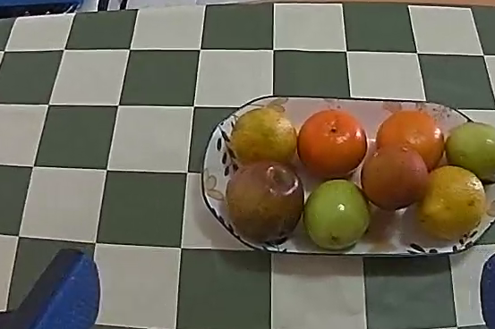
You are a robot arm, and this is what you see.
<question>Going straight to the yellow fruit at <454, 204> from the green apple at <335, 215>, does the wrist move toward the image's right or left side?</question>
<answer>Right</answer>
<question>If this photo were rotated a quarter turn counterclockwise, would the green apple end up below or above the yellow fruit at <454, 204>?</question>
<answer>Below</answer>
